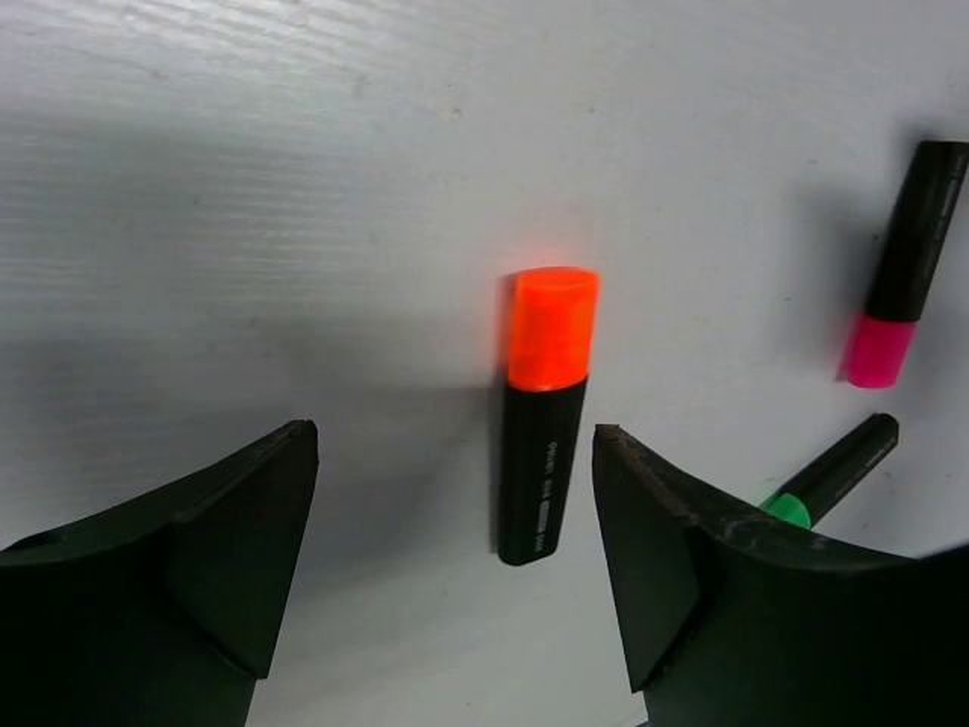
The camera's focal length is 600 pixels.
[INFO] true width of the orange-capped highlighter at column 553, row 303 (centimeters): 2.4
